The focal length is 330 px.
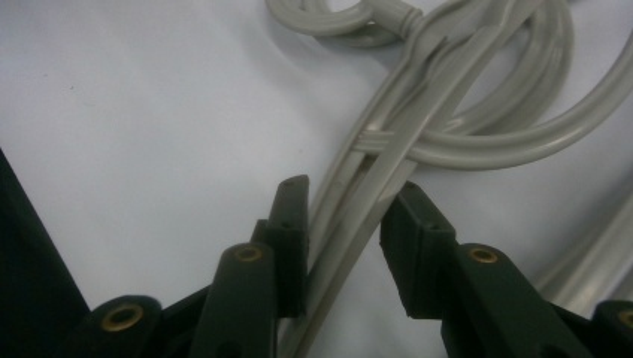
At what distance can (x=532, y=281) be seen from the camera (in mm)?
135

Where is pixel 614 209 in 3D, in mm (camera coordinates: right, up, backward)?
(125, -13, -135)

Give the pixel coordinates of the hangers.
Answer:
(372, 187)

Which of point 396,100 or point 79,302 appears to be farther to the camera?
point 79,302

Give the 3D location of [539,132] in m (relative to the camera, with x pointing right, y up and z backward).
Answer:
(0.064, 0.013, -0.092)

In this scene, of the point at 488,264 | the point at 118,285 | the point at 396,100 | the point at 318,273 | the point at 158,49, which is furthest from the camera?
the point at 158,49

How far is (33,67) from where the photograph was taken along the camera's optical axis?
0.179m

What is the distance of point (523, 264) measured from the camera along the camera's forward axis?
137mm

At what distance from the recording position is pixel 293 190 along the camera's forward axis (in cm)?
9.6

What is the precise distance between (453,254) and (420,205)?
0.018 m

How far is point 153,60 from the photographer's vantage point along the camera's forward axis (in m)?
0.174

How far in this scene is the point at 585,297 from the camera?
0.097 metres

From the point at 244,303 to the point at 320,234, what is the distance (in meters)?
0.061

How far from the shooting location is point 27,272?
156 millimetres

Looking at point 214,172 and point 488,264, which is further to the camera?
point 214,172

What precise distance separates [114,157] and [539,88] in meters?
0.195

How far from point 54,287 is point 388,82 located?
180 millimetres

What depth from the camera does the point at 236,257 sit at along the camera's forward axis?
69 mm
